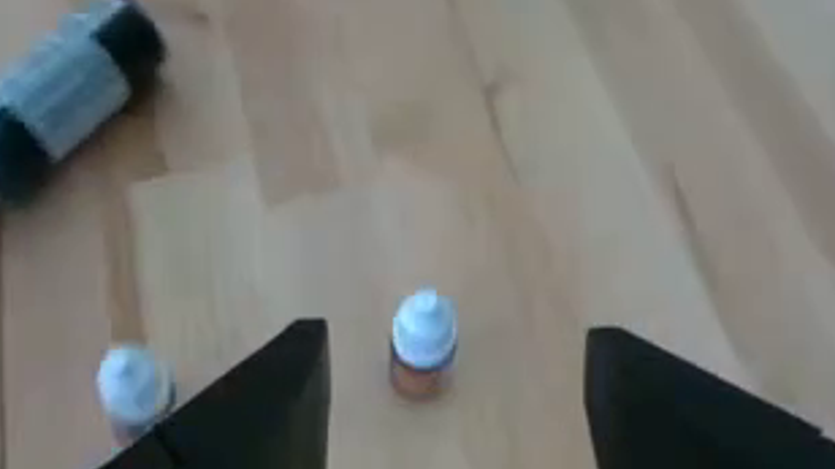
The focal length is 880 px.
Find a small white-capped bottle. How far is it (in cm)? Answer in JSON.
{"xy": [134, 383], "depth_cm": 22.7}
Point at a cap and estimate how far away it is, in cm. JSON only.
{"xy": [421, 334], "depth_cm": 23.8}
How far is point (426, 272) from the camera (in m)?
0.29
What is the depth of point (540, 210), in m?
0.30
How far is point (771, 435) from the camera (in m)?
0.07
